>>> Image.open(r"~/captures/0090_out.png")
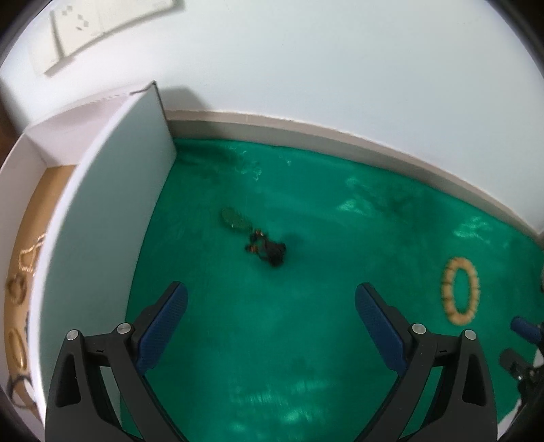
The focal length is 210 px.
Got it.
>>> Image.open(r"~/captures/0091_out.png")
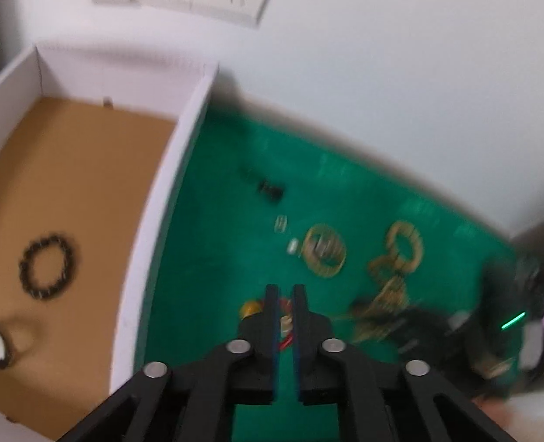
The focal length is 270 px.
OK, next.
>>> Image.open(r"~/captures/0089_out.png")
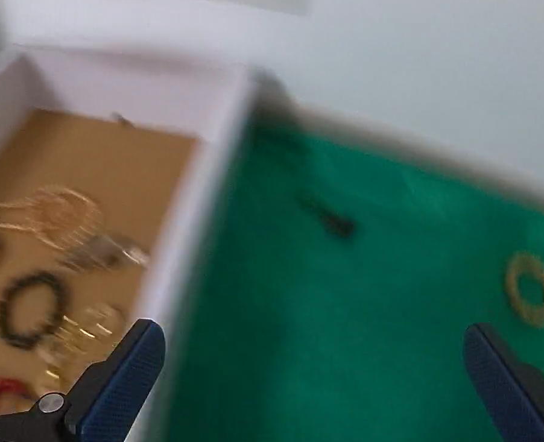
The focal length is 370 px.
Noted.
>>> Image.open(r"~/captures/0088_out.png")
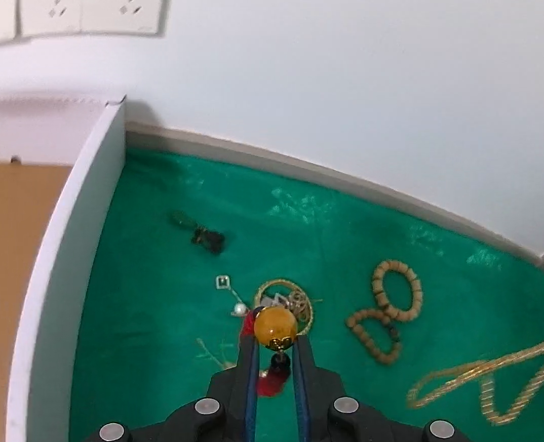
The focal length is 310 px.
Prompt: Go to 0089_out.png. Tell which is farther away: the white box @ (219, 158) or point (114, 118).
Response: Point (114, 118), it's more distant.

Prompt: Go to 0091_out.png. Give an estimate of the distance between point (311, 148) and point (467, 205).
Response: My estimate is 0.422 meters.

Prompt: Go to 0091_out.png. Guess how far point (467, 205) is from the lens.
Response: Somewhere near 0.516 meters.

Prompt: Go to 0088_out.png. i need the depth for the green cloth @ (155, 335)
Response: Maybe 0.252 meters.

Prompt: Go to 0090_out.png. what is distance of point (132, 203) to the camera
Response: Point (132, 203) sits about 0.149 meters away.

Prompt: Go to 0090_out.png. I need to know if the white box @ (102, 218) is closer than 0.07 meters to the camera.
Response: no

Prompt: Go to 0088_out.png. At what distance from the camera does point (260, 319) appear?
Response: The depth is 0.119 meters.

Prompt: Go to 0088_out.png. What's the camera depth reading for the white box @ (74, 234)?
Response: I'd say 0.205 meters.

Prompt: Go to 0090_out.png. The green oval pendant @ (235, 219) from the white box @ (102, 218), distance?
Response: Around 0.114 meters, point to point.

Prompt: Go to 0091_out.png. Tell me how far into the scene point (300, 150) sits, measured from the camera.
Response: It's 0.402 meters away.

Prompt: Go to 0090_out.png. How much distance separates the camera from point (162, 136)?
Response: Roughly 0.176 meters.

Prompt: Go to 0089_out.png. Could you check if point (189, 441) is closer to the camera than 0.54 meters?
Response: yes

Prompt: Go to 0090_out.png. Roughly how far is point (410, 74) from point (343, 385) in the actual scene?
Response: About 0.267 meters, straight-line.

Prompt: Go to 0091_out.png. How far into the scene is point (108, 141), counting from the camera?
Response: Looks like 0.301 meters.

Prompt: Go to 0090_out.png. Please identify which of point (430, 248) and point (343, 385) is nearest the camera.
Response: Point (343, 385) is closer.

